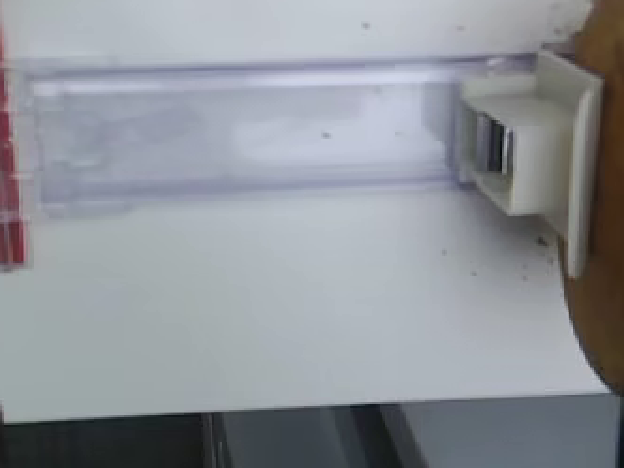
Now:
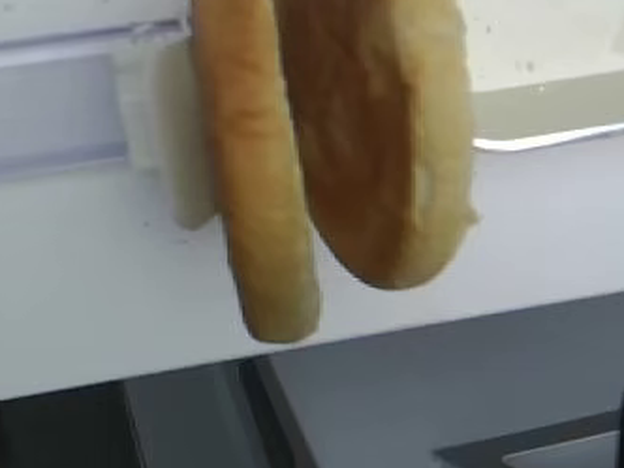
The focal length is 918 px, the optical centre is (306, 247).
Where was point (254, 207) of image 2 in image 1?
out of view
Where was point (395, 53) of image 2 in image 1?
out of view
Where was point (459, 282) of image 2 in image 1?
out of view
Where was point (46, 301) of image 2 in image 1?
[332, 317]
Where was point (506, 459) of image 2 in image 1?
out of view
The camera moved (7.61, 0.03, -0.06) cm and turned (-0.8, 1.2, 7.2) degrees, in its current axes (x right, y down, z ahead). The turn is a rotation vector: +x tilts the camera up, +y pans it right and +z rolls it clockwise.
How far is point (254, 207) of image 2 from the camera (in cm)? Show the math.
Same point in image 1: out of view, so can't triangulate
Depth by eye ≈ 15.5 cm
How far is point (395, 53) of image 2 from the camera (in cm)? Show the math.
Same point in image 1: out of view, so can't triangulate
Depth by eye ≈ 16.1 cm
